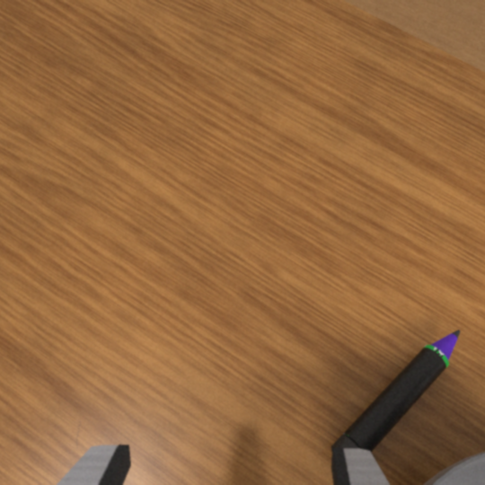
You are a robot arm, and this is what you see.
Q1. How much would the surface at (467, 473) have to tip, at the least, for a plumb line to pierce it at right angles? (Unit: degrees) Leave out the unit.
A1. 56

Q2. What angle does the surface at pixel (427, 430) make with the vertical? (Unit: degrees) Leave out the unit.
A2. 90

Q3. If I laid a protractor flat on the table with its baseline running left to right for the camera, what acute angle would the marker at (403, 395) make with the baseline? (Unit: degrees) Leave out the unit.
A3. 41

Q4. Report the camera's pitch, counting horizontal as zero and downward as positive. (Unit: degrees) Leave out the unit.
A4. 65

